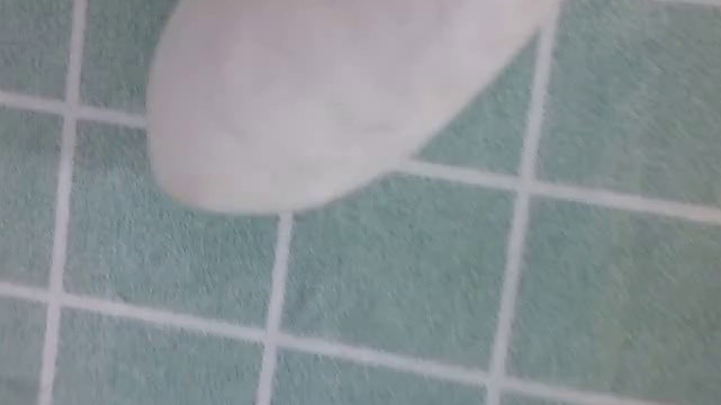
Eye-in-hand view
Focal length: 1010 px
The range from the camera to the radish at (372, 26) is 162 mm.
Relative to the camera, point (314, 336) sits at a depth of 210 mm.
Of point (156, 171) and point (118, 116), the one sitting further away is point (118, 116).
